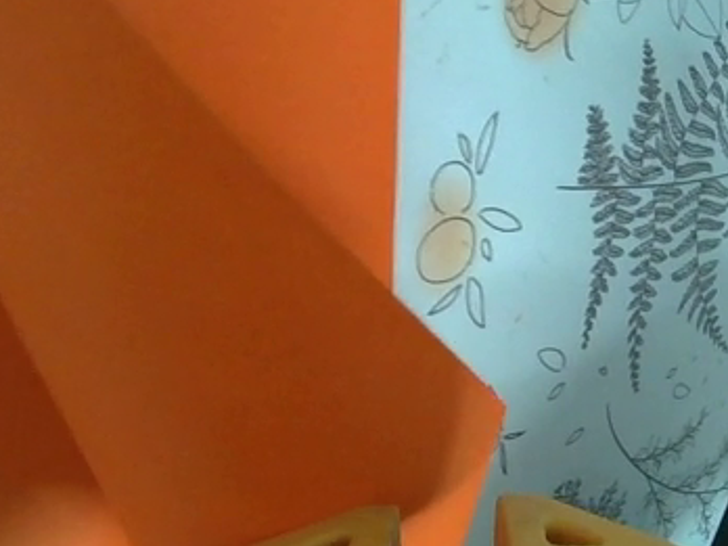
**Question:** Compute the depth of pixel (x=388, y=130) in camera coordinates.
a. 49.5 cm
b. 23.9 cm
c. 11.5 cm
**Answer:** c.

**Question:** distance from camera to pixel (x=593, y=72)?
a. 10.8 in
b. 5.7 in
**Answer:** b.

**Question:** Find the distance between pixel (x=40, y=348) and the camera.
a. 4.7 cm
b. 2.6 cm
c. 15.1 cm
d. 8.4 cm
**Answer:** d.

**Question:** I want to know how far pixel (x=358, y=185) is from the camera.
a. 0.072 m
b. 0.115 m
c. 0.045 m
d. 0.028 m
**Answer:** b.

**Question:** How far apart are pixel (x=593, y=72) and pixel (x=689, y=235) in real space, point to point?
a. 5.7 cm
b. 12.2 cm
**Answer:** a.

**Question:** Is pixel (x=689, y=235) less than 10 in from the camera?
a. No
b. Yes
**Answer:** b.

